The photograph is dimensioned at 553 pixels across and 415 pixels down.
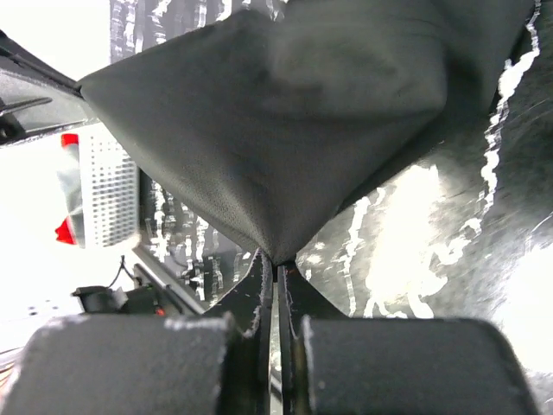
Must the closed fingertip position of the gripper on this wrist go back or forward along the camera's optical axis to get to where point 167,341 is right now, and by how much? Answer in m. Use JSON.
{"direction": "back", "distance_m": 0.116}

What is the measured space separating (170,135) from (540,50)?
0.224 meters

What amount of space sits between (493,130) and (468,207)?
54 mm

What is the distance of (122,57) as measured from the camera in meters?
0.630

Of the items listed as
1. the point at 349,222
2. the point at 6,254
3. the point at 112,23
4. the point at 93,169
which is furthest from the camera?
the point at 6,254

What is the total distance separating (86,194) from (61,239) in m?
0.183

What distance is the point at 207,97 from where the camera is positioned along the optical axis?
21.6cm

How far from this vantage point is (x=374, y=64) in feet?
0.779

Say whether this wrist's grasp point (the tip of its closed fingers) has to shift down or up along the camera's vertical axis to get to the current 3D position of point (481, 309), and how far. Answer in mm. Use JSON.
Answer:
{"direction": "down", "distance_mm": 52}

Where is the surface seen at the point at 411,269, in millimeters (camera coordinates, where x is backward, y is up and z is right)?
(-278, -48, 108)

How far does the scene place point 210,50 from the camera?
10.18 inches

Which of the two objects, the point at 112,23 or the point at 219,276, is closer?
the point at 219,276

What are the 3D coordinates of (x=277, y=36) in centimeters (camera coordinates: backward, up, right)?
(-30.0, 15.6, -0.2)

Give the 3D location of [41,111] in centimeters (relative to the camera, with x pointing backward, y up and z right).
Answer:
(-24.1, 7.2, -17.2)

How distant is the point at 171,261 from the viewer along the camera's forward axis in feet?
1.967

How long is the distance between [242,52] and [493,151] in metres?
0.201

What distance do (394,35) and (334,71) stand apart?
4.7 centimetres

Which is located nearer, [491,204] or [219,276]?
[491,204]

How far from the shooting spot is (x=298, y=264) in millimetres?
119

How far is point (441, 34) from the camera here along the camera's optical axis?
0.705 ft

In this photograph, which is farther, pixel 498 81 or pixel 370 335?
pixel 498 81

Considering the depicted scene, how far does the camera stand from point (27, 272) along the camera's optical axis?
76.6 centimetres

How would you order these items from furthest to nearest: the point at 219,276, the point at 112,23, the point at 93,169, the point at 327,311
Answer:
the point at 112,23
the point at 93,169
the point at 219,276
the point at 327,311

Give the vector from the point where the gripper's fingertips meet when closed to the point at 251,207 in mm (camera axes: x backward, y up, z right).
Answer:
(-3, 21, -11)

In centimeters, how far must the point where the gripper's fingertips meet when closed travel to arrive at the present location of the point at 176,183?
7.1

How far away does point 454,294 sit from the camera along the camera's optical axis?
25.6 cm

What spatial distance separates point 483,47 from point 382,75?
6.2cm
